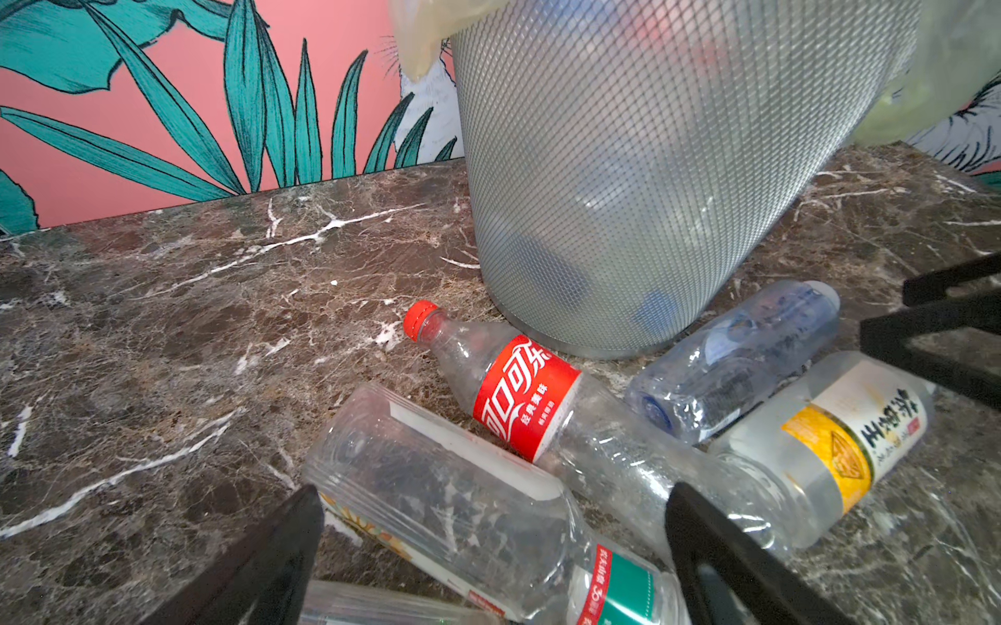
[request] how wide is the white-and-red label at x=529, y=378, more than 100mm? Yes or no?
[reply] No
